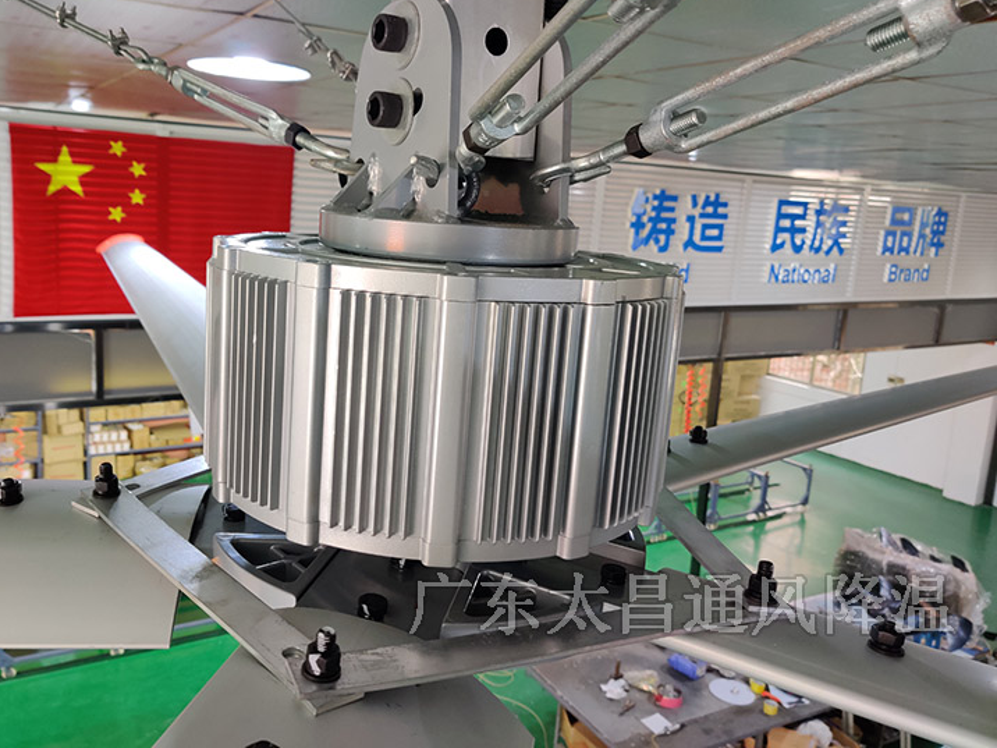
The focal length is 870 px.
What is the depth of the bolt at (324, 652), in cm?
43.6
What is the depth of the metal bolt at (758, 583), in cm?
59.9
